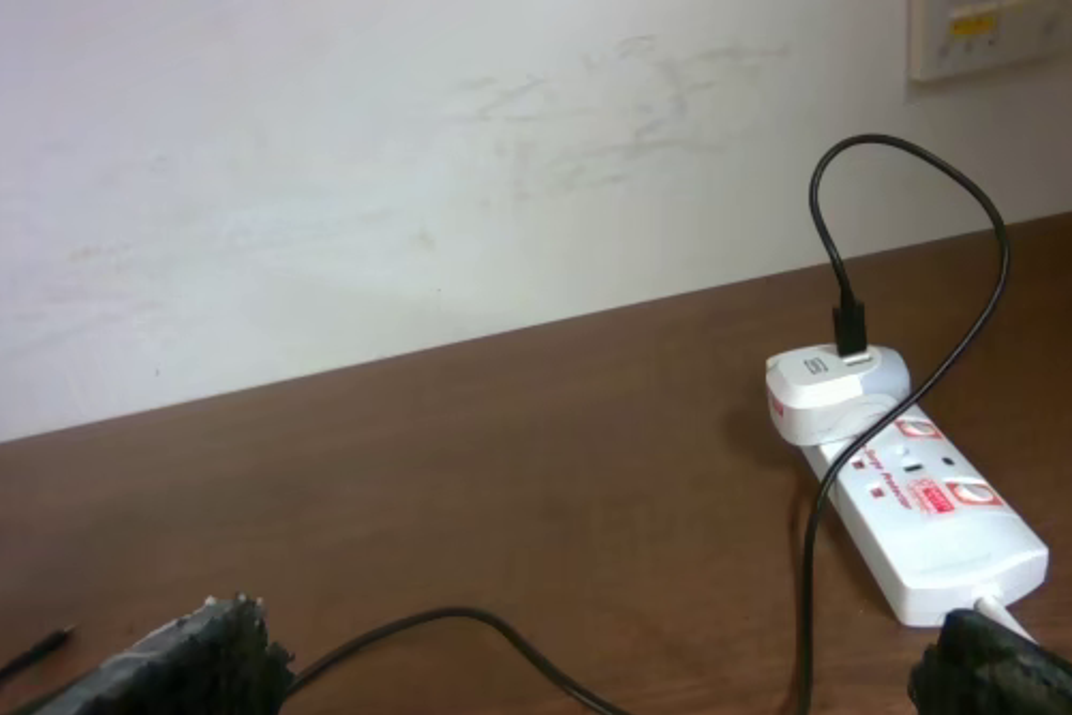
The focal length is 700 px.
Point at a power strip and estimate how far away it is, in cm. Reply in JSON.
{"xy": [951, 549], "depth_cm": 28.4}
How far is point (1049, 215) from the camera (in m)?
0.628
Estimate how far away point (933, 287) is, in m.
0.552
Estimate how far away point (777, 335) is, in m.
0.532
